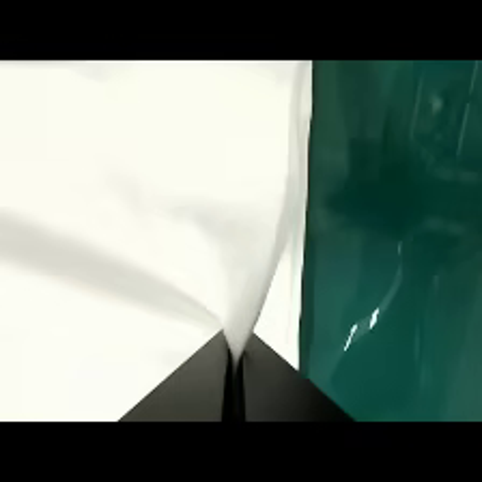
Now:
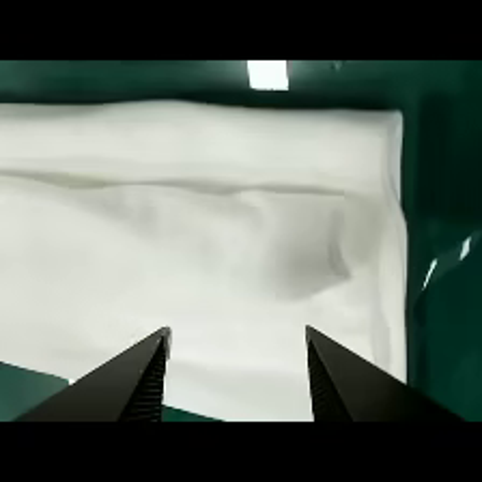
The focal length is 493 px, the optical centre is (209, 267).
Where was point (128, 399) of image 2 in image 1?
on the gripper
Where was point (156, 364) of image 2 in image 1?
on the gripper
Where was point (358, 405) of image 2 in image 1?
on the gripper
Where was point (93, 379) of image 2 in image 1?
on the gripper
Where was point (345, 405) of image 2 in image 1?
on the gripper
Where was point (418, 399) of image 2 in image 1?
on the gripper
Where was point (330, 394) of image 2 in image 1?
on the gripper
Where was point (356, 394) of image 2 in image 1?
on the gripper
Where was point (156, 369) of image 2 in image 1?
on the gripper
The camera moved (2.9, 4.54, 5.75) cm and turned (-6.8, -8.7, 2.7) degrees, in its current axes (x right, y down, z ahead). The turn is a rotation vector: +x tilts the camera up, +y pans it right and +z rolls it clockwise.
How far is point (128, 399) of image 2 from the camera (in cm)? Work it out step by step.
In image 1: it moves with the camera, so can't triangulate
Depth ~ 12.3 cm
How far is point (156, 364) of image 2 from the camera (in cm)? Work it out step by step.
In image 1: it moves with the camera, so can't triangulate
Depth ~ 14.8 cm
